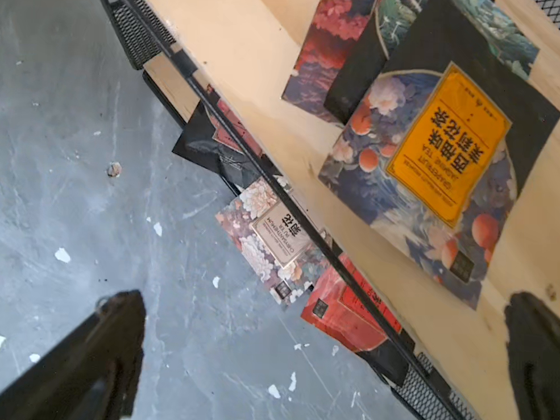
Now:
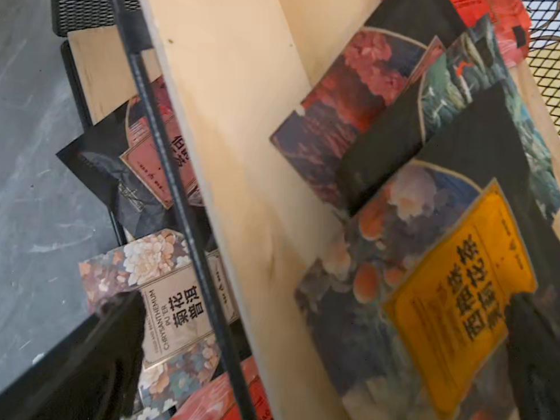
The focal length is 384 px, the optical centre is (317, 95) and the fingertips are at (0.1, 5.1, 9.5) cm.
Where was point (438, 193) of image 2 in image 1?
[406, 88]
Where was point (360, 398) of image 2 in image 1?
[383, 222]
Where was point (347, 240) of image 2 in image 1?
[345, 139]
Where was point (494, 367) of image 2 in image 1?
[486, 185]
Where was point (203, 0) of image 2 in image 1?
[214, 27]
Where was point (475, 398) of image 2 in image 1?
[474, 207]
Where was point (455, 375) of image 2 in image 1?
[453, 196]
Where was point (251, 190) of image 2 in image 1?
[284, 131]
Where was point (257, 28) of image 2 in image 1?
[254, 28]
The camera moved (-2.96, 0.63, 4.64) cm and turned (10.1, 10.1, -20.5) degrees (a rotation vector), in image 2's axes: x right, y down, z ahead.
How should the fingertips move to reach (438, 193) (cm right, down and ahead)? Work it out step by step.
Match in image 1: (406, 88)
Lens distortion: small
With the camera's turn undone = (406, 88) rotated by (-10.1, -10.1, 20.5) degrees = (324, 174)
Shift in x = 324 − 438 = -114 px
Pixels from centre = 324 − 317 = 7 px
Depth = (focal length × move right − pixels from centre × move ahead) ÷ shift = (384 × (-2.96) − 7 × 4.64) ÷ (-114) = (-1136.64 − 32.48) ÷ (-114) = -1169.12 ÷ (-114) = 10.3 cm
Right of the camera = (x − centre x) × depth ÷ focal length = (438 − 317) × 10.3 ÷ 384 = 3.2 cm
Down from the camera = (y − centre y) × depth ÷ focal length = (193 − 95) × 10.3 ÷ 384 = 2.6 cm
Offset = (right, down, depth) − fingertips = (3.2, 2.6, 10.3) − (0.1, 5.1, 9.5) = (3.1, -2.5, 0.8) cm
Between the fingers? no
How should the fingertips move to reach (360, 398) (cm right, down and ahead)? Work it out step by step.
Match in image 1: (383, 222)
Lens distortion: small
With the camera's turn undone = (383, 222) rotated by (-10.1, -10.1, 20.5) degrees = (254, 305)
Shift in x = 254 − 360 = -106 px
Pixels from centre = 254 − 317 = -63 px
Depth = (focal length × move right − pixels from centre × move ahead) ÷ shift = (384 × (-2.96) − (-63) × 4.64) ÷ (-106) = (-1136.64 − (-292.32)) ÷ (-106) = -844.32 ÷ (-106) = 8.0 cm
Right of the camera ≈ 0.9 cm
Down from the camera ≈ 5.9 cm
Offset = (right, down, depth) − fingertips = (0.9, 5.9, 8.0) − (0.1, 5.1, 9.5) = (0.8, 0.8, -1.5) cm
Between the fingers? yes
